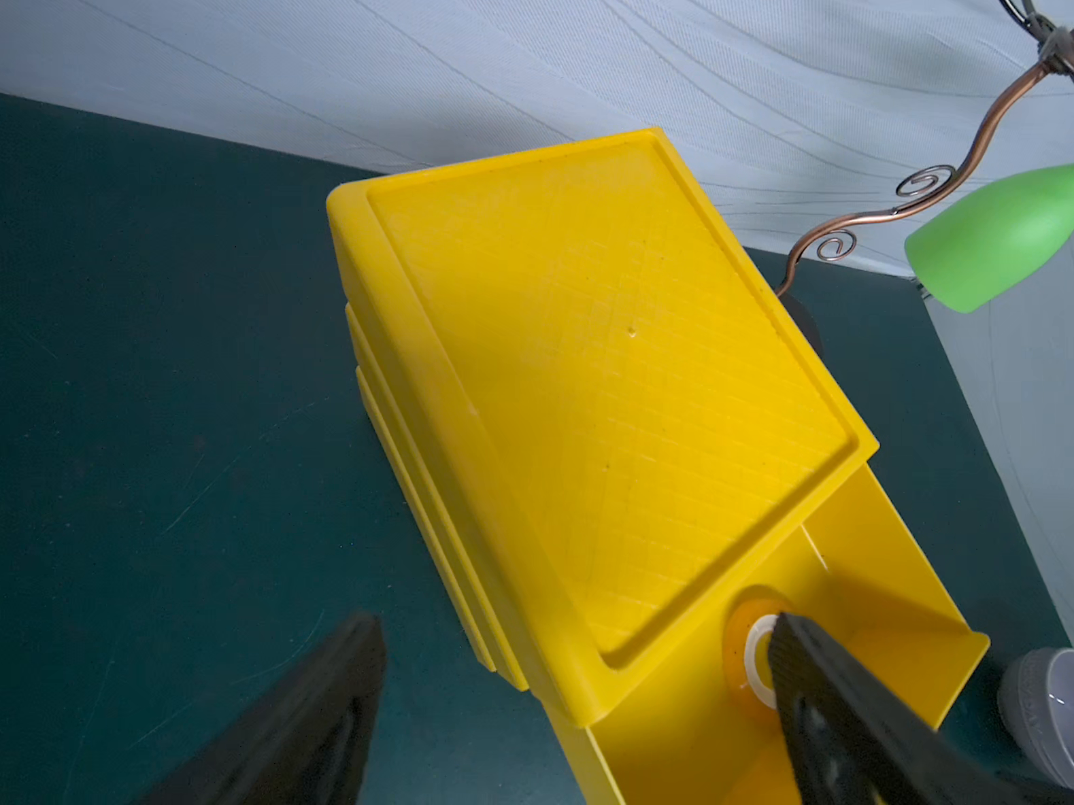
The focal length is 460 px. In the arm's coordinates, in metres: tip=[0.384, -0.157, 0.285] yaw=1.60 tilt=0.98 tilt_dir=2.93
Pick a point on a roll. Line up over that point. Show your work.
Roll: at (745, 639)
Going straight down, the gripper lands at: (520, 638)
Gap right in the image ≈ 0.126 m
Gap up in the image ≈ -0.002 m
Image right, in the arm's axes = (cos(yaw), sin(yaw)) = (cos(1.60), sin(1.60)) = (-0.029, 1.000)
Image up, in the arm's axes = (-sin(yaw), cos(yaw)) = (-1.000, -0.029)
Move = gap right · image right + gap up · image up = 0.126 · (-0.029, 1.000) + (-0.002) · (-1.000, -0.029) = (-0.002, 0.126) m
New position = tip + move = (0.384, -0.157) + (-0.002, 0.126) = (0.382, -0.031) m
Length of the move = √((-0.002)² + 0.126²) = 0.126 m
Lined up to begin with (within 0.02 m)? 0.126 ≥ 0.02, so no
